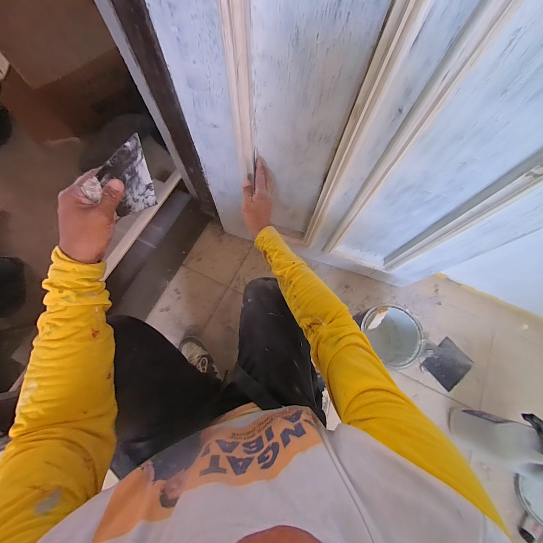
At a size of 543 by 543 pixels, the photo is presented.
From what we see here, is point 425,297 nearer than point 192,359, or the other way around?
point 192,359

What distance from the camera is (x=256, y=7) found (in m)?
0.274

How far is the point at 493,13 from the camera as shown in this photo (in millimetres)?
203

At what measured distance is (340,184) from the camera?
1.497ft

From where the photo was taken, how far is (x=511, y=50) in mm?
242

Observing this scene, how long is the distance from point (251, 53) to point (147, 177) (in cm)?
23.9

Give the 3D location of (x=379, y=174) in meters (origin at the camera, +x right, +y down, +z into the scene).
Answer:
(0.188, -0.168, 0.400)

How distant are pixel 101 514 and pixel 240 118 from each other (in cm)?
50.5

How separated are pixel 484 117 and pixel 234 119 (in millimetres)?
358

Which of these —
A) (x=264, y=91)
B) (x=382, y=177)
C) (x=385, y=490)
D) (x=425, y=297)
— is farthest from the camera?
(x=425, y=297)

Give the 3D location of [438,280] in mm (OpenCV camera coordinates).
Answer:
(621, 34, 853)

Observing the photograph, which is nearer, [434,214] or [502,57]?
[502,57]

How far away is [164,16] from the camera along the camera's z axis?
0.966ft

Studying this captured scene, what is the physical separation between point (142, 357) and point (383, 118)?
64.2cm

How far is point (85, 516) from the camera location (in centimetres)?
18.9

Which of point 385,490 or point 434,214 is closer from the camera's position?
point 385,490

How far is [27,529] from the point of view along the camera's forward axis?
0.596ft

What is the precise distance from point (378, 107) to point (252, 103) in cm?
20.3

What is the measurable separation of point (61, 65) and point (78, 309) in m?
1.420

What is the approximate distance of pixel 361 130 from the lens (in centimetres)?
33.8

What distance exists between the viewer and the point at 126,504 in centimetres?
20.4

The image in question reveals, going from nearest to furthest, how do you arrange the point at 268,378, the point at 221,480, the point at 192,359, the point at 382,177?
the point at 221,480
the point at 382,177
the point at 268,378
the point at 192,359

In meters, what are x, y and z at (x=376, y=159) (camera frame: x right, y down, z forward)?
(0.175, -0.187, 0.385)
